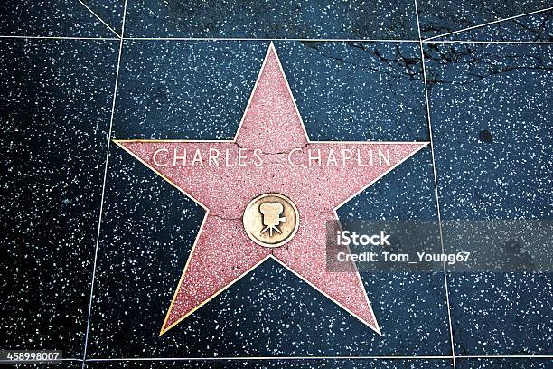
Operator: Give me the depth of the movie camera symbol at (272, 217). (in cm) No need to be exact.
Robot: 199 cm
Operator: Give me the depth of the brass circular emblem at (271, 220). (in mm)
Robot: 1987 mm
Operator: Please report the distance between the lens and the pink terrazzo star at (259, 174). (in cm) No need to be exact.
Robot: 203 cm
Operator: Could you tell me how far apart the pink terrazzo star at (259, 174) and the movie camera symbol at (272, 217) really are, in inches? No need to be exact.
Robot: 5 in
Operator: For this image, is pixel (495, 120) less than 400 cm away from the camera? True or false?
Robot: true
